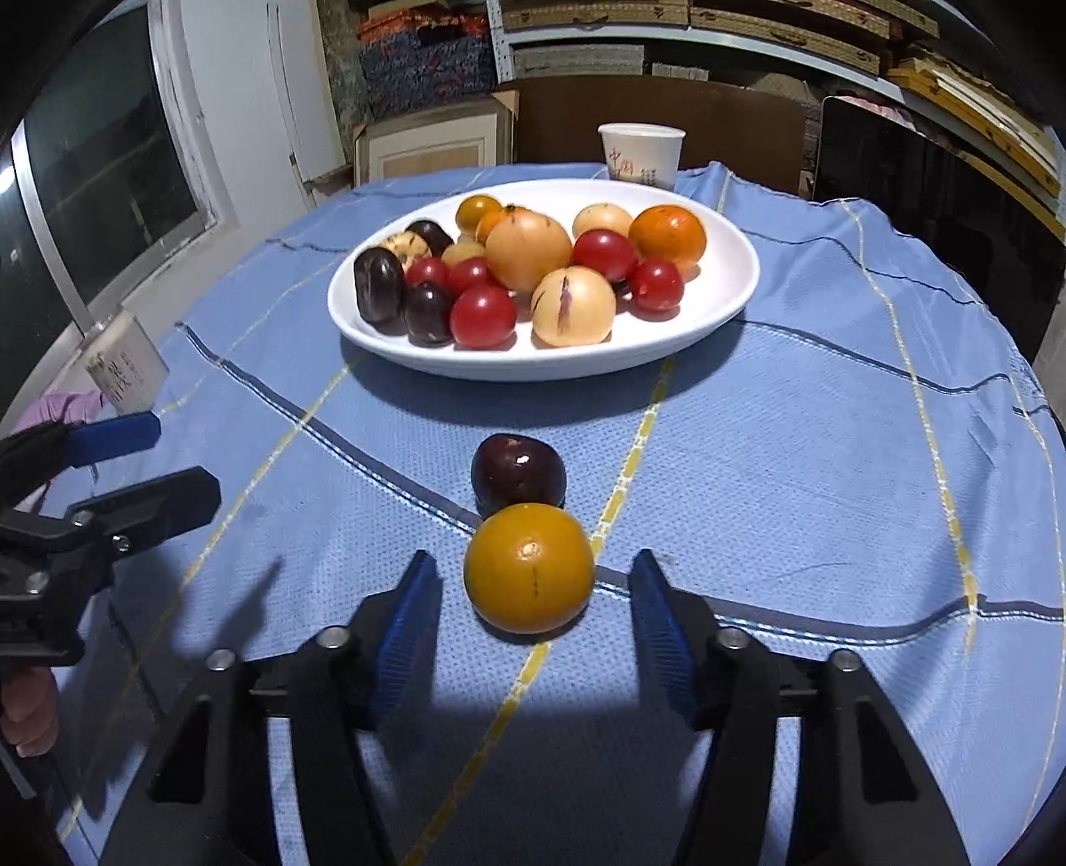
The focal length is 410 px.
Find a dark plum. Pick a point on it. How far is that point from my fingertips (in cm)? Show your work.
Where the fingertips would meet: pixel (539, 567), depth ≈ 12.9 cm
Dark plum: pixel (518, 471), depth ≈ 12.7 cm
Forward = object depth - fingertip depth = 12.7 - 12.9 = -0.2 cm
Right of the fingertips ≈ -0.6 cm
Down from the fingertips ≈ -3.1 cm
Total distance = √(forward² + right² + down²) = √((-0.2)² + (-0.6)² + (-3.1)²) = 3.2 cm
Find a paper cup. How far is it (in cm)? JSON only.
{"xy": [641, 155], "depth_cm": 25.8}
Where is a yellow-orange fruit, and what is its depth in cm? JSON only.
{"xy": [528, 568], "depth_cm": 10.1}
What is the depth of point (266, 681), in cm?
6.3
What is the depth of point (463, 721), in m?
0.10
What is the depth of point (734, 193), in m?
0.34
